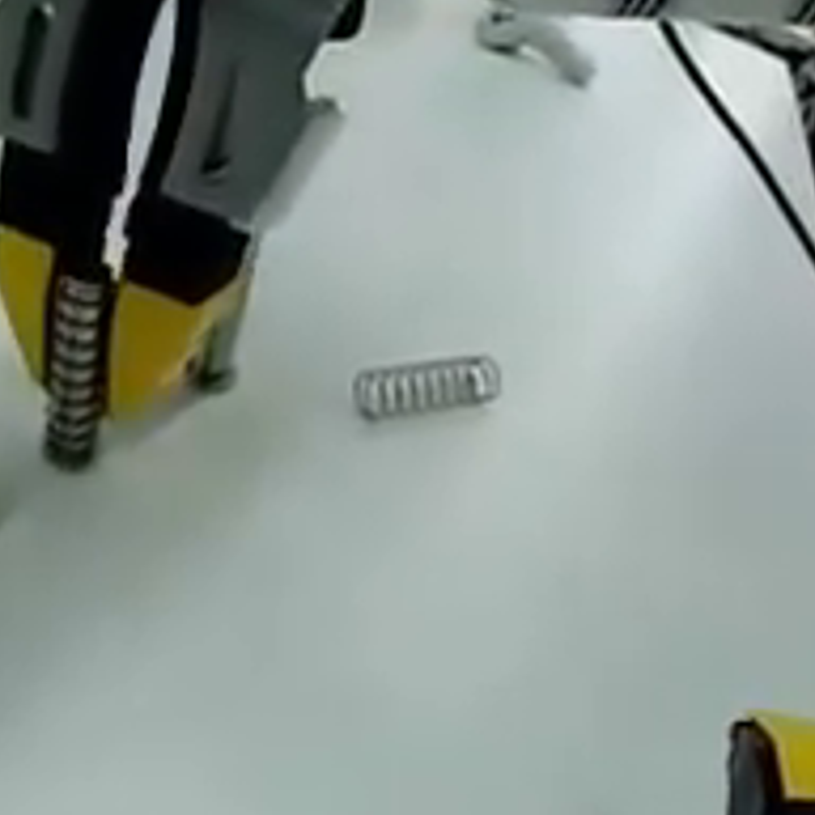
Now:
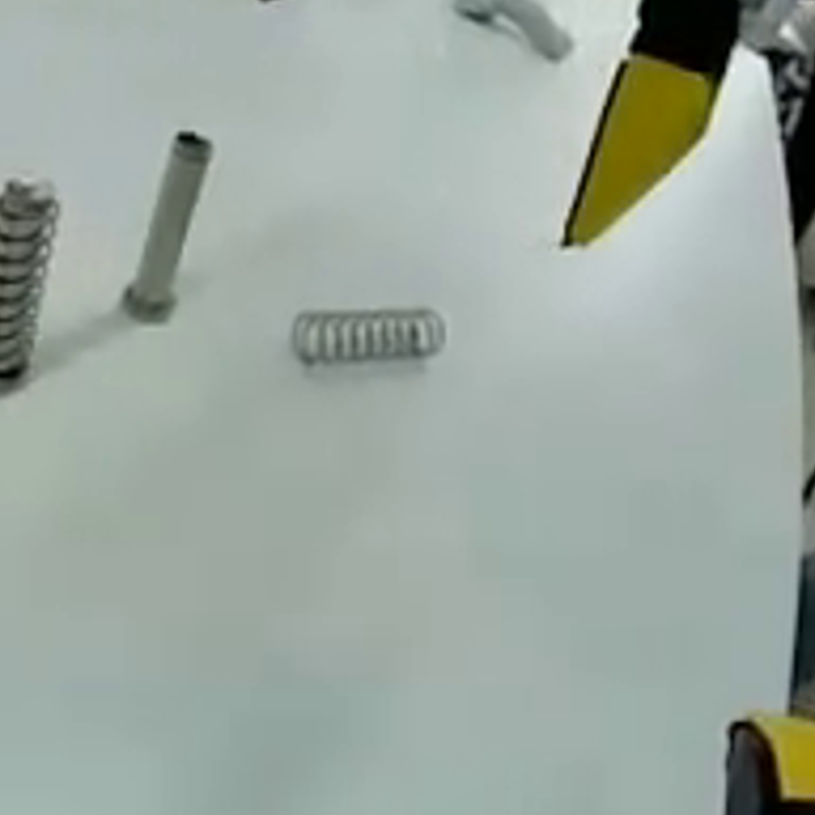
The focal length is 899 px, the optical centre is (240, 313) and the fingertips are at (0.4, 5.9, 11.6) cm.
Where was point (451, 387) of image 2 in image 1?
[507, 430]
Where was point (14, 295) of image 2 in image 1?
[85, 378]
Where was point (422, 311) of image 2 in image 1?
[477, 358]
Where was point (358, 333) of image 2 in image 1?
[417, 385]
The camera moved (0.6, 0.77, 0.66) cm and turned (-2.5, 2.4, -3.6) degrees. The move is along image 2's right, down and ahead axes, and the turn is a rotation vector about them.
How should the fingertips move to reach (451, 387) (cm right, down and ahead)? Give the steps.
Same point in image 1: (507, 430)
Lens distortion: too large to triangulate
Depth by eye ≈ 29.2 cm
Right of the camera = (x - centre x) * depth / focal length = (451 - 240) * 29.2 / 899 = 6.9 cm
Down from the camera = (y - centre y) * depth / focal length = (387 - 313) * 29.2 / 899 = 2.4 cm
From the fingertips = (right, down, depth) - fingertips = (6.9, 2.4, 29.2) - (0.4, 5.9, 11.6) = (6.5, -3.5, 17.6) cm
Would closing now pinch that exact spot? no
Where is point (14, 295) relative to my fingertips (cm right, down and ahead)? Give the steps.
Same point in image 1: (85, 378)
Lens distortion: small
Without the rotation = (85, 378) rotated by (2.5, -2.4, 3.6) degrees = (44, 328)
Disparity in y = 328 - 295 = 33 px
Pixels from centre = 328 - 313 = 15 px
Depth = (focal length * move down - pixels from centre * move ahead) / disparity = (899 * 0.77 - 15 * 0.66) / 33 = (692.23 - 9.9) / 33 = 682.33 / 33 = 20.7 cm
Right of the camera = (x - centre x) * depth / focal length = (14 - 240) * 20.7 / 899 = -5.2 cm
Down from the camera = (y - centre y) * depth / focal length = (295 - 313) * 20.7 / 899 = -0.4 cm
From the fingertips = (right, down, depth) - fingertips = (-5.2, -0.4, 20.7) - (0.4, 5.9, 11.6) = (-5.6, -6.3, 9.1) cm
Would closing now pinch that exact spot? no
